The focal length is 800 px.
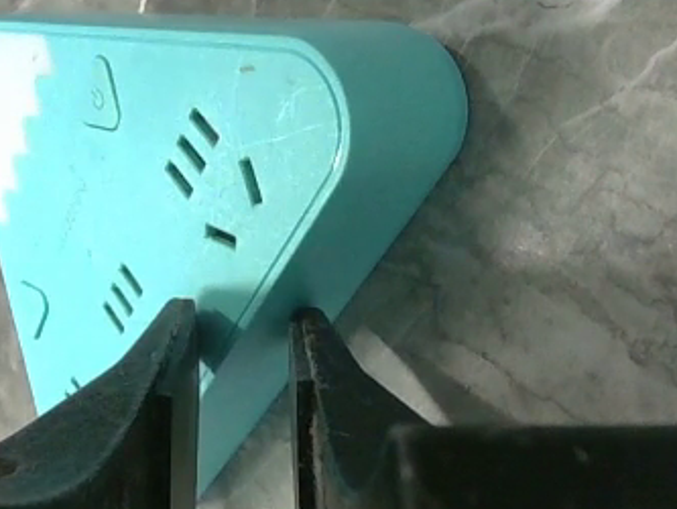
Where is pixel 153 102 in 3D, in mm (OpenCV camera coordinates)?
(-34, -28, 143)

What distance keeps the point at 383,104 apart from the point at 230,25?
0.036m

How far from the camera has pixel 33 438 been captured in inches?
3.45

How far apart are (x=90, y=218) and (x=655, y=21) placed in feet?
0.375

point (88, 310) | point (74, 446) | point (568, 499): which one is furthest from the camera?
point (88, 310)

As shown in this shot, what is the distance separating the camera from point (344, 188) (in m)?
0.121

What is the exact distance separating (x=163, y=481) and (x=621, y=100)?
0.272 feet

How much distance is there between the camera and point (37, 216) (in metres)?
0.183

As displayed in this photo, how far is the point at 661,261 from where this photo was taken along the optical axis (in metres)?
0.112

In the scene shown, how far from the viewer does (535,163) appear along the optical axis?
0.127m

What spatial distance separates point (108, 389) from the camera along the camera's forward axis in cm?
10.4

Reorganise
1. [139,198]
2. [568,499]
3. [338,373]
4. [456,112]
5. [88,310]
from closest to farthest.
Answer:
1. [568,499]
2. [338,373]
3. [456,112]
4. [139,198]
5. [88,310]

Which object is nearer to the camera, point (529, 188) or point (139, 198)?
point (529, 188)

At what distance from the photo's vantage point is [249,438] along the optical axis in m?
0.196

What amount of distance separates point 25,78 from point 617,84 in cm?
12.5

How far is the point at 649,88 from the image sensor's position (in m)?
0.112

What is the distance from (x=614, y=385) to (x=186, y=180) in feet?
0.256

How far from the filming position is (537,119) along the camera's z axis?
126 millimetres

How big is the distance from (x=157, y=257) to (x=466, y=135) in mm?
63

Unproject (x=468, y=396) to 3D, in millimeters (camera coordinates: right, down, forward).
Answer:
(22, 24, 141)

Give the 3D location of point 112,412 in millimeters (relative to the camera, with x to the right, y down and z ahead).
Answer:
(-27, 19, 96)

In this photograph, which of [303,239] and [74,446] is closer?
[74,446]

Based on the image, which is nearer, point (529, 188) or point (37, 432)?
point (37, 432)
